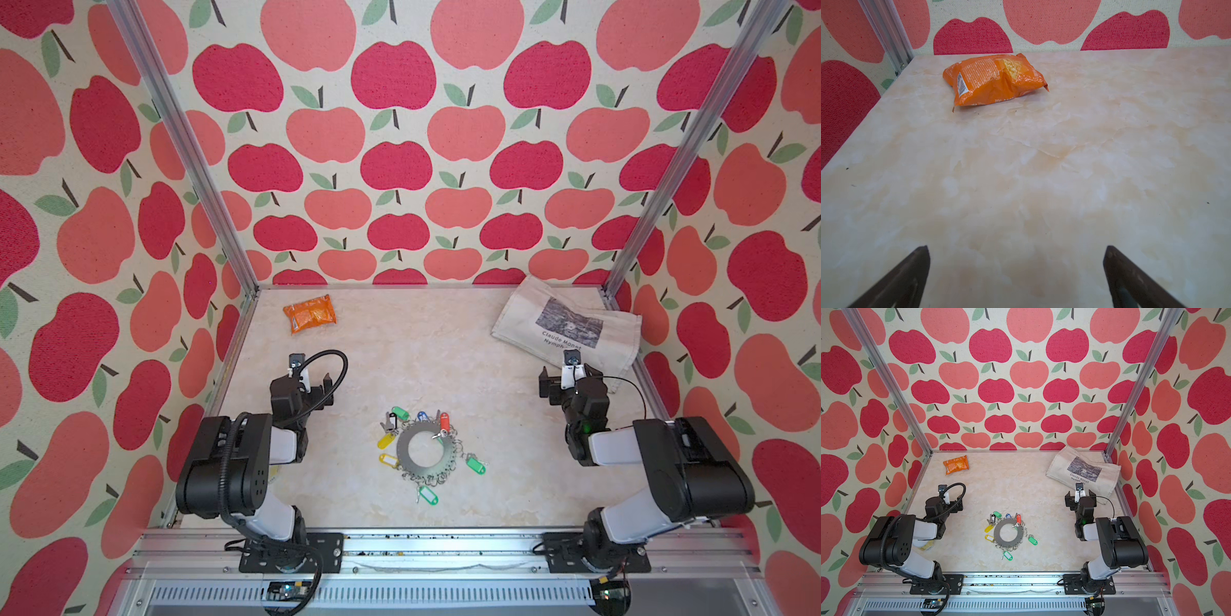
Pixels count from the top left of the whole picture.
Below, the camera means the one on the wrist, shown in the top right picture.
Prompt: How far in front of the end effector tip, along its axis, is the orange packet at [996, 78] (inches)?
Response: Around 7.2 in to go.

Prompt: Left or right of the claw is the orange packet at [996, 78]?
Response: Left, I think.

